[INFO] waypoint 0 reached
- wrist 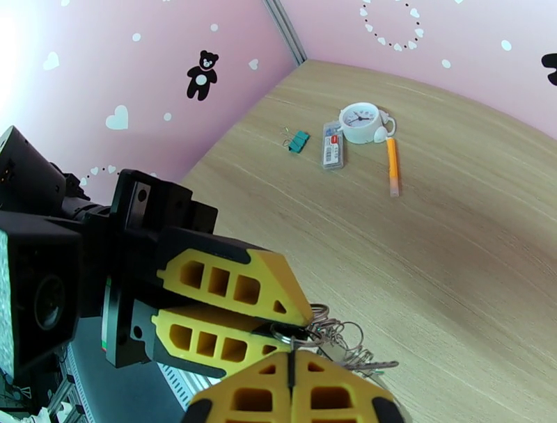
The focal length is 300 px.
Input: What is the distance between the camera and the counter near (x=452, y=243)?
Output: In this image, the depth of the counter near (x=452, y=243) is roughly 0.396 m.
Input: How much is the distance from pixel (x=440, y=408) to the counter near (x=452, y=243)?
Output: The counter near (x=452, y=243) lies at a distance from pixel (x=440, y=408) of about 0.248 m.
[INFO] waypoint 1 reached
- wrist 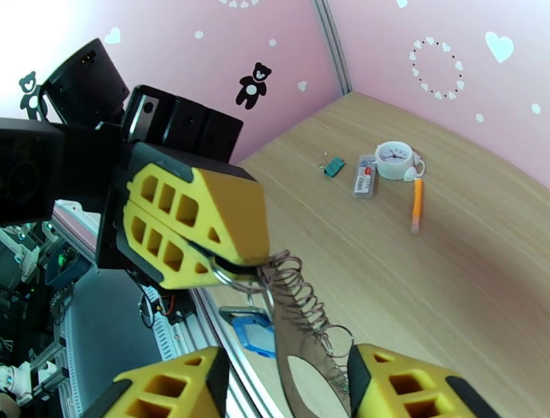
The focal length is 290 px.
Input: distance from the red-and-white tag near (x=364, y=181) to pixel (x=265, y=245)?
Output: distance from the red-and-white tag near (x=364, y=181) to pixel (x=265, y=245) is roughly 0.536 m
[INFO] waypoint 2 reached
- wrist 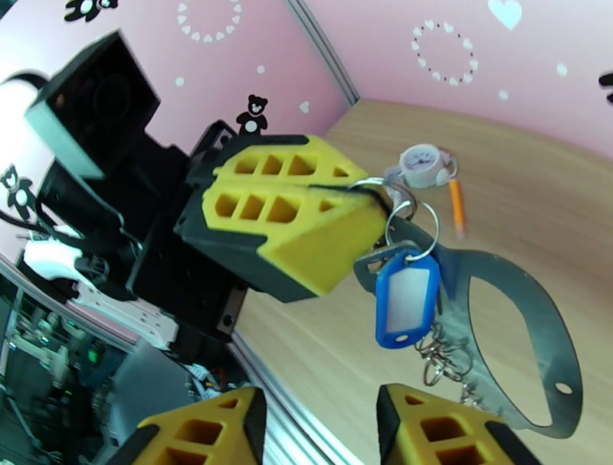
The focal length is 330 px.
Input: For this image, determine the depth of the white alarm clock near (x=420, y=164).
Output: The distance from the camera to the white alarm clock near (x=420, y=164) is 0.601 m.
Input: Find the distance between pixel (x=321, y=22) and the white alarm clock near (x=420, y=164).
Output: A string stretched from pixel (x=321, y=22) to the white alarm clock near (x=420, y=164) would measure 0.543 m.
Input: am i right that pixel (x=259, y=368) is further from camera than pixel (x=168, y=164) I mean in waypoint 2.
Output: Yep
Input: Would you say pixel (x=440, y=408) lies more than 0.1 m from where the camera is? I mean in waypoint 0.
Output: Yep
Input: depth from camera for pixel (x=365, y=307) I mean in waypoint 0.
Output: The range from the camera to pixel (x=365, y=307) is 0.408 m.
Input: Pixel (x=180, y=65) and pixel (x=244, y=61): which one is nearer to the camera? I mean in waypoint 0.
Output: When pixel (x=180, y=65) and pixel (x=244, y=61) are compared by distance to the camera, the closer is pixel (x=180, y=65).
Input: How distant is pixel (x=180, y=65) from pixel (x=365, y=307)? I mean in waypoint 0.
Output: The segment joining pixel (x=365, y=307) and pixel (x=180, y=65) has a length of 0.737 m.
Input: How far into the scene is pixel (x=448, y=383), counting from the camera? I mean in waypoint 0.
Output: From where the picture was taken, pixel (x=448, y=383) is about 0.296 m away.
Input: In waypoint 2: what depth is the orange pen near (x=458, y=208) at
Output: Seen from the camera, the orange pen near (x=458, y=208) lies at a depth of 0.530 m.
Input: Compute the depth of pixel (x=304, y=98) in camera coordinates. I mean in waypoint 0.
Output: Judging by eye, pixel (x=304, y=98) is 0.731 m from the camera.
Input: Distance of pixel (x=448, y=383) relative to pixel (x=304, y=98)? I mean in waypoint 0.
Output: Between pixel (x=304, y=98) and pixel (x=448, y=383), the distance is 0.715 m.
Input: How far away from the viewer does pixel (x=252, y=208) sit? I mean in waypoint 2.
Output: The distance from the camera to pixel (x=252, y=208) is 0.106 m.
